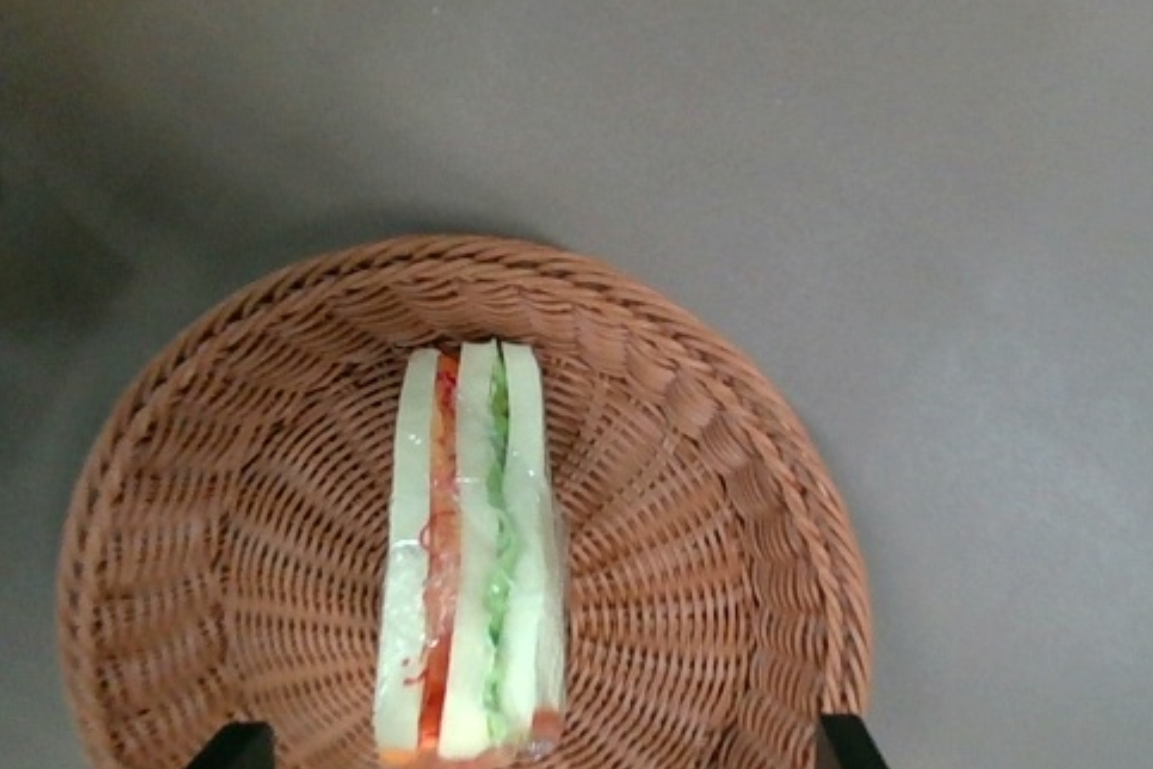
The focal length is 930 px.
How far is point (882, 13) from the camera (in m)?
0.346
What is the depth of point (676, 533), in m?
0.361
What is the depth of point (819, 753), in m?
0.140
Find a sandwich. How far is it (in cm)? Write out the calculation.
Location: (471, 619)
Endpoints: (388, 567), (562, 578)
Size in the image = √((562 − 388)² + (578 − 567)²) = 174 px
Real size ≈ 5.3 cm
Depth = focal length × real size / size in the image = 930 × 5.3 / 174 = 28.3 cm
